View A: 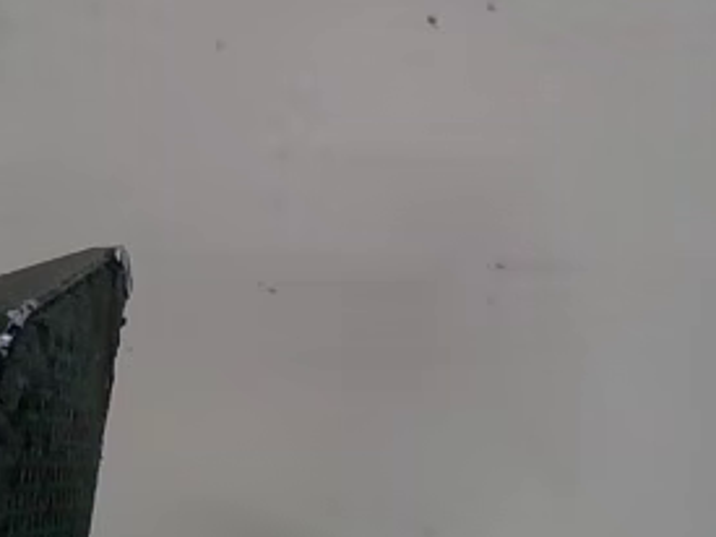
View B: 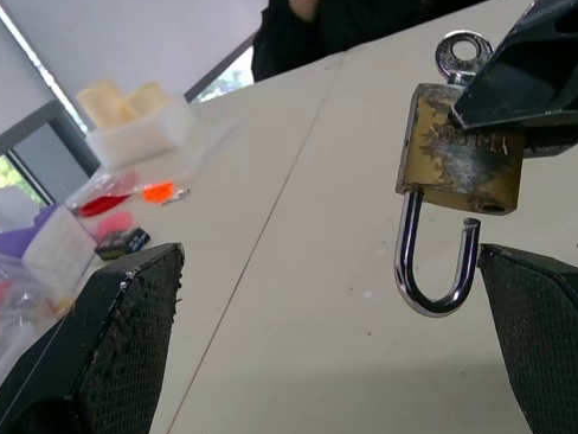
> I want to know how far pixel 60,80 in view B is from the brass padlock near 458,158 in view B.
37.9 inches.
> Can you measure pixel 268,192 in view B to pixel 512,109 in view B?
12.8 inches.
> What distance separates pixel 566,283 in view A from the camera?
6.0 inches.
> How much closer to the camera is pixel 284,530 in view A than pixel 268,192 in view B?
11.5 inches.
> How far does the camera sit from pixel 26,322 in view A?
3.0 inches.
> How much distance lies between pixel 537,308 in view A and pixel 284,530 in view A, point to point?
2.0 inches.
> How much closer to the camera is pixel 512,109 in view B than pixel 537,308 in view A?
2.2 inches.
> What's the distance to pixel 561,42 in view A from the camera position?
7.4 inches.
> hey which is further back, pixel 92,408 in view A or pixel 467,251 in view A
Pixel 467,251 in view A.
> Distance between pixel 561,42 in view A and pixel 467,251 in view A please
2.2 inches.
